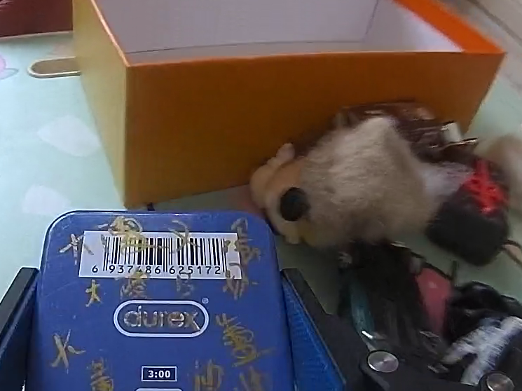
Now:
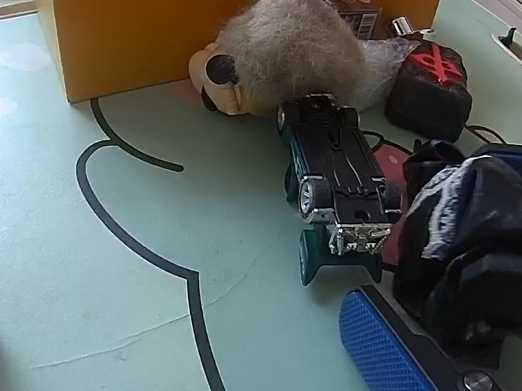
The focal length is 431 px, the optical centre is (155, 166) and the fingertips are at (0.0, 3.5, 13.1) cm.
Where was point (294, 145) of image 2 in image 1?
[356, 290]
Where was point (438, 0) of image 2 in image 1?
[483, 99]
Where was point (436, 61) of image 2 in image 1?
[483, 184]
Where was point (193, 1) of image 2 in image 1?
[268, 116]
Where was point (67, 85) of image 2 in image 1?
[125, 191]
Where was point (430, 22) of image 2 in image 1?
[472, 119]
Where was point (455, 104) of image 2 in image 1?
[495, 232]
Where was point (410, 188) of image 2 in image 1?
[450, 332]
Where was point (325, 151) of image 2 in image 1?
[383, 300]
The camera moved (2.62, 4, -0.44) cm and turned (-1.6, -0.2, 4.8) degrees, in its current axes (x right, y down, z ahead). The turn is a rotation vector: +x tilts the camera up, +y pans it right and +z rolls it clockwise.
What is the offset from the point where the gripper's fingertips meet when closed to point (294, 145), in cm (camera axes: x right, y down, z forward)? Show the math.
Same point in image 1: (356, 290)
Lens distortion: too large to triangulate
Depth by eye ≈ 13.1 cm
Right of the camera ≈ 4.4 cm
Down from the camera ≈ -0.6 cm
From the fingertips = (right, down, depth) − fingertips = (4.4, -0.6, 13.1) − (0.0, 3.5, 13.1) = (4.4, -4.1, 0.0) cm
Would closing now pinch that exact spot? no
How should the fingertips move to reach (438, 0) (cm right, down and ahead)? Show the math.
Same point in image 1: (483, 99)
Lens distortion: too large to triangulate
Depth by eye ≈ 21.6 cm
Right of the camera ≈ 18.1 cm
Down from the camera ≈ -10.6 cm
From the fingertips = (right, down, depth) − fingertips = (18.1, -10.6, 21.6) − (0.0, 3.5, 13.1) = (18.1, -14.1, 8.5) cm
Would closing now pinch that exact spot? no
